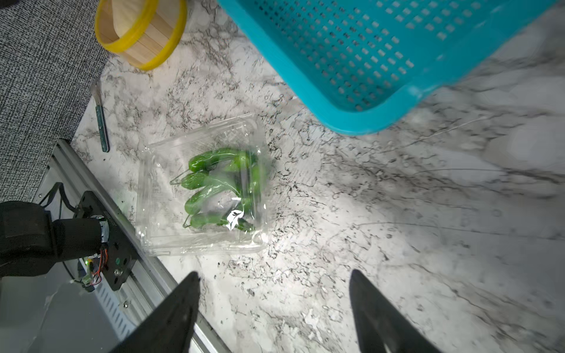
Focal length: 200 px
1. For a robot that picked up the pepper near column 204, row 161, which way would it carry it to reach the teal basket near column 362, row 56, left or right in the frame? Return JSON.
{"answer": "right"}
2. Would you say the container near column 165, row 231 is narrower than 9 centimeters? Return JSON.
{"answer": false}
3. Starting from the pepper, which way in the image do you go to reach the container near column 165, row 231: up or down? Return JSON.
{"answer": "down"}
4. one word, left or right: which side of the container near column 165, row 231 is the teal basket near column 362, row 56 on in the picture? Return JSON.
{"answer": "right"}
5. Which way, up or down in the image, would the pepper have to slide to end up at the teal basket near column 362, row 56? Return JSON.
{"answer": "up"}
